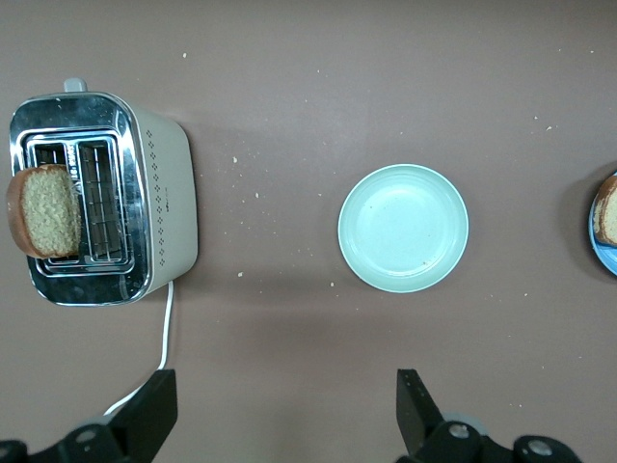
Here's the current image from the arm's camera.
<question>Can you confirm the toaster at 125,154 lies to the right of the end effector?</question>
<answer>No</answer>
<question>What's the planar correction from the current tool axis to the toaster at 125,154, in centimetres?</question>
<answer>It's 19.9 cm left and 13.0 cm up in the gripper's frame.</answer>
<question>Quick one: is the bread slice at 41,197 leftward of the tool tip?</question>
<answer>Yes</answer>
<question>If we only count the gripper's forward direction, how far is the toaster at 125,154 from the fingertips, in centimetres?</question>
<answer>26.5 cm or so.</answer>
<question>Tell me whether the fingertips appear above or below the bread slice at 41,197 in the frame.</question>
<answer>In the frame, the fingertips are below the bread slice at 41,197.</answer>
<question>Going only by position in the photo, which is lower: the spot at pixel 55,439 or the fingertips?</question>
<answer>The spot at pixel 55,439 is lower in the photo.</answer>
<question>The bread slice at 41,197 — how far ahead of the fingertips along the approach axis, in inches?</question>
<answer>Approximately 9.9 in.</answer>
